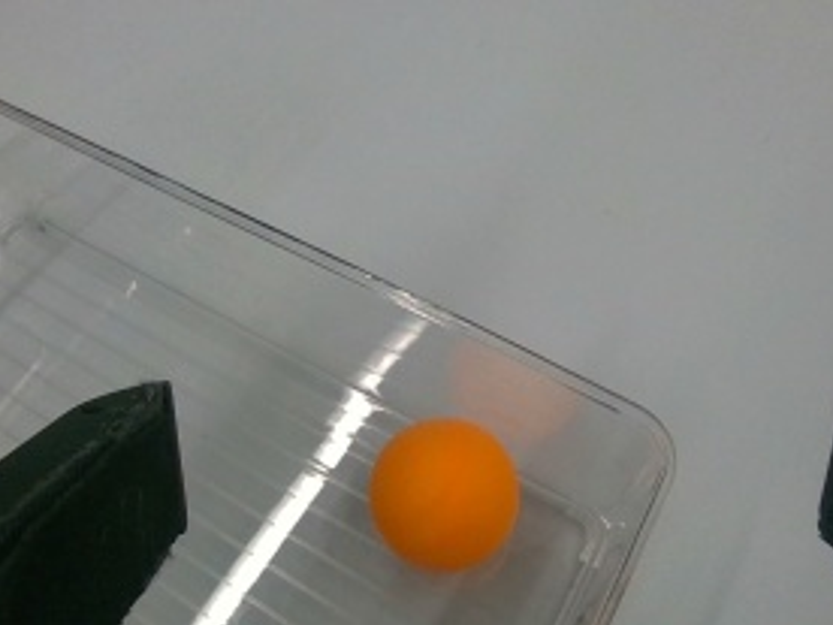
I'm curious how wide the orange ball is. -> Approximately 3.8 cm.
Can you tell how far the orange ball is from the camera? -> Approximately 16.5 cm.
